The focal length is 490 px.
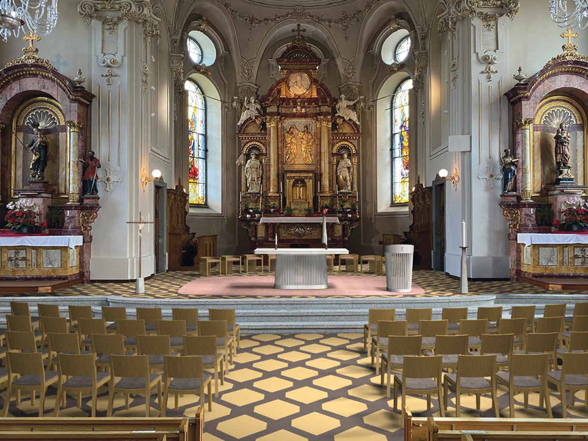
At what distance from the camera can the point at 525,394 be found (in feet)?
14.8

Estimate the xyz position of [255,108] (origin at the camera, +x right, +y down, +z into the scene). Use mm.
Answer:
(-1465, -4233, 18594)

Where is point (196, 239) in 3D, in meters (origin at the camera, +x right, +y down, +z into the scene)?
(-3.00, 0.58, 15.28)

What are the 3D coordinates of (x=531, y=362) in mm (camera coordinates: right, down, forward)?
(1973, 1181, 4094)

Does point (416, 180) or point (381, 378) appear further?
point (416, 180)

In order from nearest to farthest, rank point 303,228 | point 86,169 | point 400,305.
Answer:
point 400,305, point 86,169, point 303,228

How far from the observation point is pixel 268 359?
638 cm

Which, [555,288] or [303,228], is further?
[303,228]

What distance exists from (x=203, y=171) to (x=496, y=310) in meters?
14.6

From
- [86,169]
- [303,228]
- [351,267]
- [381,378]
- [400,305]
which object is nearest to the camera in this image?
[381,378]

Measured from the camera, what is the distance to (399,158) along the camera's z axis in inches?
739

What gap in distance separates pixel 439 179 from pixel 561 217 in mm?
3433

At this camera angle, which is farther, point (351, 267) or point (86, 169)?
point (351, 267)

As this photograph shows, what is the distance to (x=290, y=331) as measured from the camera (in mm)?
7887

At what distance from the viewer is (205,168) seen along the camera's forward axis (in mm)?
19188

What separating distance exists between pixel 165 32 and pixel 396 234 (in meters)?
10.2

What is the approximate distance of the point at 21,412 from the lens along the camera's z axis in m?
4.46

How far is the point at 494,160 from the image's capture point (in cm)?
1177

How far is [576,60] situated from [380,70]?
8.69m

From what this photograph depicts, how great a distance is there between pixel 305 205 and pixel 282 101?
156 inches

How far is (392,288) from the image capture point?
9.65 meters

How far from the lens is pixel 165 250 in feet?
47.2

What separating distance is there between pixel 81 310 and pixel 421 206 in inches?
447
